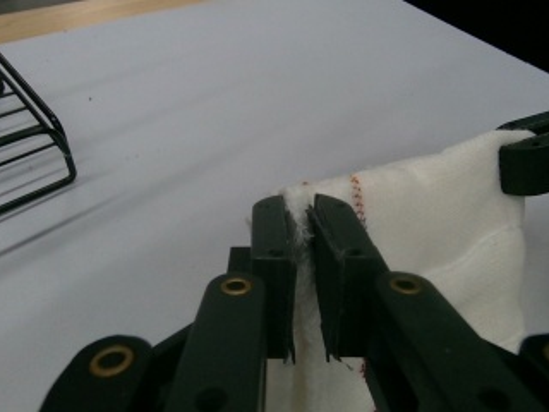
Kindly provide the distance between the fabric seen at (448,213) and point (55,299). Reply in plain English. Point (55,299) lies at a distance from the fabric seen at (448,213) of about 18.0 centimetres.
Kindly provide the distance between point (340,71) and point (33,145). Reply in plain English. Point (33,145) lies at a distance from point (340,71) of about 26.6 centimetres.
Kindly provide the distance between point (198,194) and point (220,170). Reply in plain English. Point (220,170) lies at a distance from point (198,194) of about 2.6 centimetres.
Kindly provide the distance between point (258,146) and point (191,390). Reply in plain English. Point (191,390) lies at a distance from point (258,146) of about 23.2 centimetres.
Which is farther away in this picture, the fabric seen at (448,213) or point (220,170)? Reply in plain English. Between the fabric seen at (448,213) and point (220,170), the greater distance from the camera belongs to point (220,170).
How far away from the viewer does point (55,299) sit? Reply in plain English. From where the picture was taken, point (55,299) is about 17.6 centimetres away.
